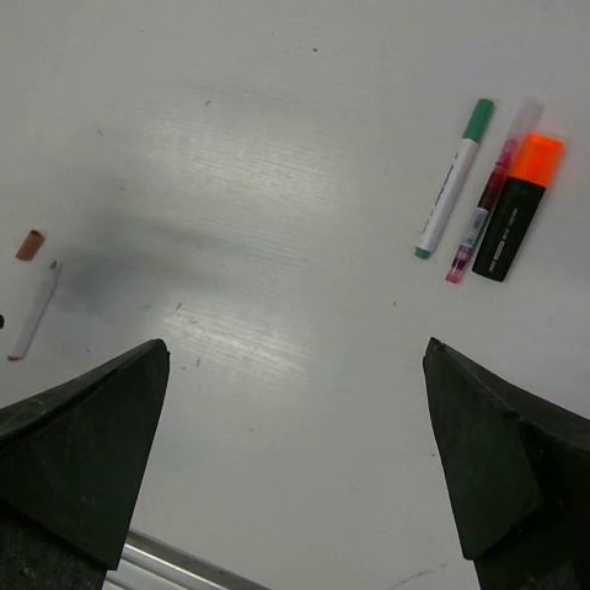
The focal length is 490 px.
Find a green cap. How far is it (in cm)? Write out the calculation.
Position in the image: (482, 113)
Opposite edges: (471, 140), (487, 100)
Apparent size = √((487 − 471)² + (140 − 100)²) = 43 px
Real size ≈ 3.0 cm
Distance = focal length × real size / apparent size = 490 × 3.0 / 43 = 34.2 cm
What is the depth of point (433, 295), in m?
0.373
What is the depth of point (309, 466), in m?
0.410
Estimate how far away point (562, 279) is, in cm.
35.0
